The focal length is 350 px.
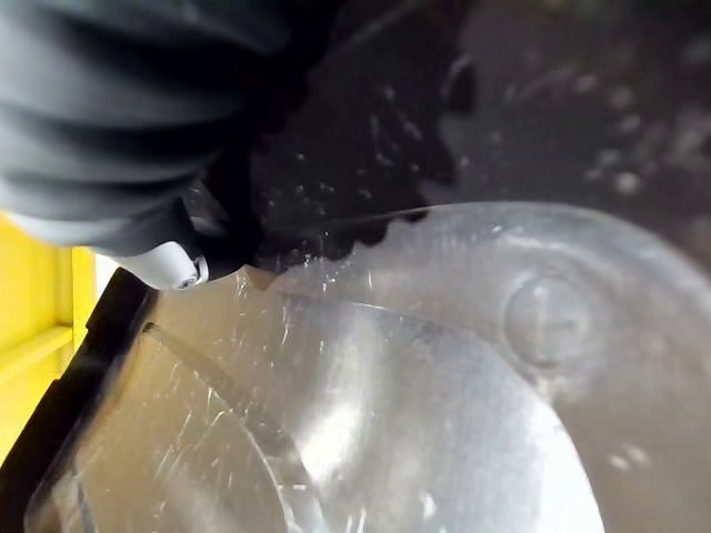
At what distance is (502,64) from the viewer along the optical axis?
49 mm

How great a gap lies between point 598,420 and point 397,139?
54 millimetres

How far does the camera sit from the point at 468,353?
0.212 feet

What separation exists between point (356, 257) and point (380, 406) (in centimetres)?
3.2

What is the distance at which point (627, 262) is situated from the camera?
5.3cm

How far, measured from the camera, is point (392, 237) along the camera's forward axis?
0.243 feet

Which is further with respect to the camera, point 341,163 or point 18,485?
point 18,485

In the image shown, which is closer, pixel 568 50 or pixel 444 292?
pixel 568 50

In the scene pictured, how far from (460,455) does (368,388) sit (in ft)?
0.068

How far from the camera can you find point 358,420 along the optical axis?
0.071 metres

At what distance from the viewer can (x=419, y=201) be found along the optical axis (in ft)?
0.223

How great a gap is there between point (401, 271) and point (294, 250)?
30 mm

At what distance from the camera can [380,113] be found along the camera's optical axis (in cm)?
5.9

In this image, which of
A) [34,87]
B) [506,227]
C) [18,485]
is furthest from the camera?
[18,485]

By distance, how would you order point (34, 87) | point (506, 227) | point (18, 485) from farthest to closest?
1. point (18, 485)
2. point (506, 227)
3. point (34, 87)

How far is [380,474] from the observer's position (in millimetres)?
64

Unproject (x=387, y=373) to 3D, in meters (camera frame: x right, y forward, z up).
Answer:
(0.010, 0.071, -0.018)

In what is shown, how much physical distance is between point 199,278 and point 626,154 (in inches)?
3.31

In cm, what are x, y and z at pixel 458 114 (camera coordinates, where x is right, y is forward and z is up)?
(1.9, 5.5, 2.6)

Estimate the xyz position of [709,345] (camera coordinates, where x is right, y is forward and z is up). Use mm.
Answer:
(71, 67, -12)

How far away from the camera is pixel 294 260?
90 millimetres

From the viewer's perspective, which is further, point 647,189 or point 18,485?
point 18,485

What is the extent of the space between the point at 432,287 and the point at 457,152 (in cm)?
2.5
